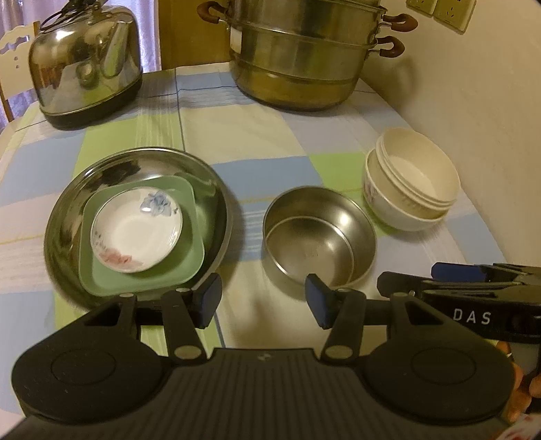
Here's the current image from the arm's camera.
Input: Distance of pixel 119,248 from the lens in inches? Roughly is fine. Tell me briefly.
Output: 9 inches or so.
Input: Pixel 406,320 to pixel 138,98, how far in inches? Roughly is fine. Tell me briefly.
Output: Straight line: 20 inches.
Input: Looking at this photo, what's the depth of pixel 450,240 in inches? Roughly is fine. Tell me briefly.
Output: 12 inches, roughly.
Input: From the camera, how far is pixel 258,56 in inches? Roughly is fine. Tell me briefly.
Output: 14 inches.
